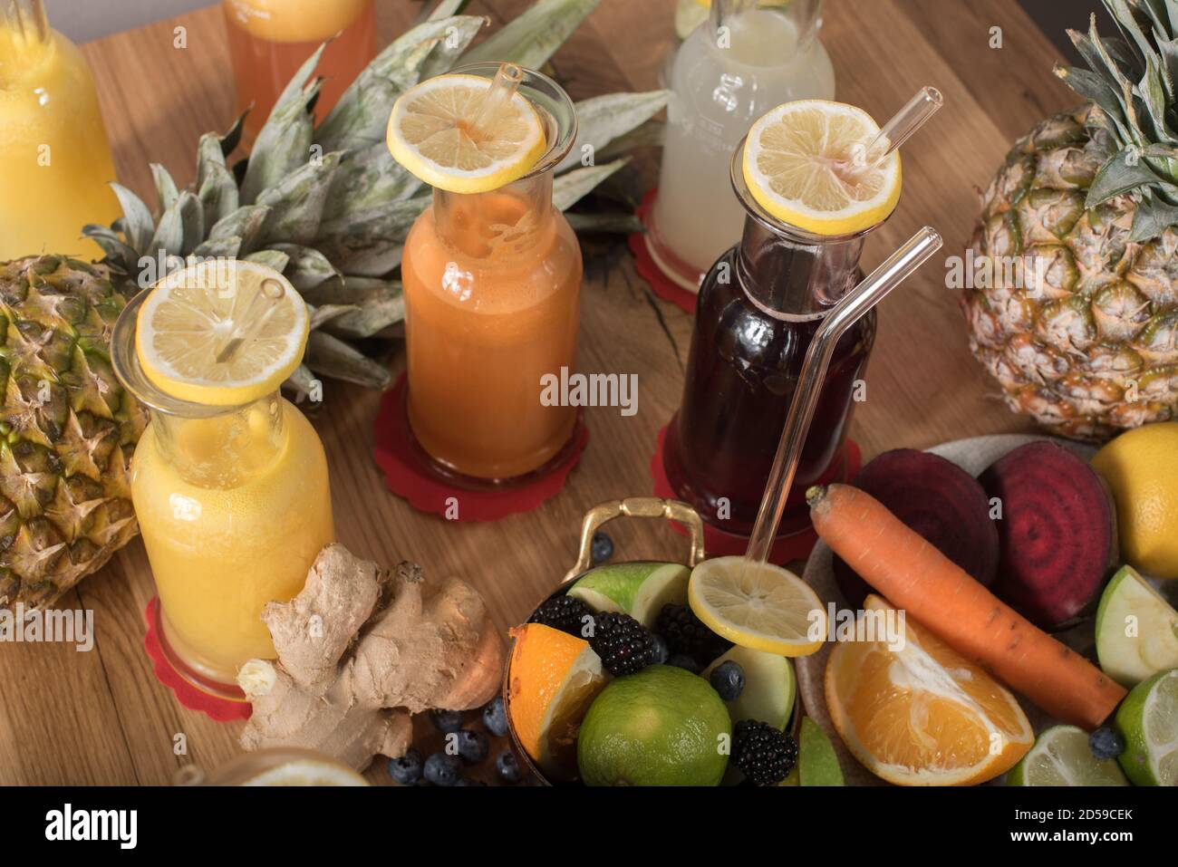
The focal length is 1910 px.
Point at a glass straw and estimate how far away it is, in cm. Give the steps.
Pixel: (817, 372)
Opposite edges: (745, 556), (926, 226)
Span in the image = sqrt((926 - 745)**2 + (556 - 226)**2) = 376 px
Real span ~ 14.1 cm
Depth = focal length * real span / span in the image = 1910 * 14.1 / 376 = 71.6 cm
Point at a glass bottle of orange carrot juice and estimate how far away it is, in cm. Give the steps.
Pixel: (489, 273)
Opposite edges: (486, 63), (493, 481)
Span in the image = sqrt((493 - 486)**2 + (481 - 63)**2) = 418 px
Real span ~ 16.8 cm
Depth = focal length * real span / span in the image = 1910 * 16.8 / 418 = 76.8 cm
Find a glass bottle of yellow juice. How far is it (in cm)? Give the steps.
Pixel: (222, 459)
Opposite edges: (211, 262), (232, 693)
Span in the image = sqrt((232 - 211)**2 + (693 - 262)**2) = 432 px
Real span ~ 15.9 cm
Depth = focal length * real span / span in the image = 1910 * 15.9 / 432 = 70.3 cm
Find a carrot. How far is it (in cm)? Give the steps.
Pixel: (959, 607)
Opposite edges: (806, 494), (1107, 715)
Span in the image = sqrt((1107 - 806)**2 + (715 - 494)**2) = 373 px
Real span ~ 15.1 cm
Depth = focal length * real span / span in the image = 1910 * 15.1 / 373 = 77.3 cm
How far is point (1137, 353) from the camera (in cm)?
80.1
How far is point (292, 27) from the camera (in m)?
0.901
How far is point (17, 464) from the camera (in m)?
0.725
